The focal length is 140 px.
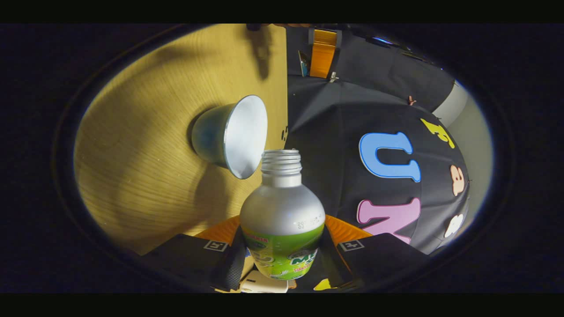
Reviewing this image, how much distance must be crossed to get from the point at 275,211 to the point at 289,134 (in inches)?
22.72

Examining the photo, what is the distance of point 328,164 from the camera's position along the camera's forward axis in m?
0.582

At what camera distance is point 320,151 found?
1.955 feet

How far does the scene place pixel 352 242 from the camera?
7.1 cm

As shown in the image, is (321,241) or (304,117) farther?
(304,117)

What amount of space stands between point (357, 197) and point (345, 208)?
67 millimetres

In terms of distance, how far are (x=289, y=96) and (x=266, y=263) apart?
67.8 cm

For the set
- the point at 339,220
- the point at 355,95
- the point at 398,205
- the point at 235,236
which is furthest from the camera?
the point at 355,95

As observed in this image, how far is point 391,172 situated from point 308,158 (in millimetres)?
378

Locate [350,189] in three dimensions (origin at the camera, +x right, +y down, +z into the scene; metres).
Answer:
(0.260, 0.120, 0.483)

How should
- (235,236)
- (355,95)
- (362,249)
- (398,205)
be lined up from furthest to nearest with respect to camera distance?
(355,95) → (398,205) → (235,236) → (362,249)

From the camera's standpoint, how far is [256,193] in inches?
3.84

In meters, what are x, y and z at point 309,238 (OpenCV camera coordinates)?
(0.019, 0.061, 0.084)

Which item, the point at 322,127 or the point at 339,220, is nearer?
the point at 339,220

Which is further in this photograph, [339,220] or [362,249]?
[339,220]

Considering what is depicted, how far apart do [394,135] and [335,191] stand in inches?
15.71

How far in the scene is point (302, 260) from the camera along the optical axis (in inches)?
3.57

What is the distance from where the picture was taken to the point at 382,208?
1.291 ft

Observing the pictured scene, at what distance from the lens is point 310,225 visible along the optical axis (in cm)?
8.3

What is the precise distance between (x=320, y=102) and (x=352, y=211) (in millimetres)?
523

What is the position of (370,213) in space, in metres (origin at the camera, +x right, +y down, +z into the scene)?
(0.316, 0.211, 0.403)

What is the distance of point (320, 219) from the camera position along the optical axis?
3.55 inches

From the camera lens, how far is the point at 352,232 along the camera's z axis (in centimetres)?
8.8
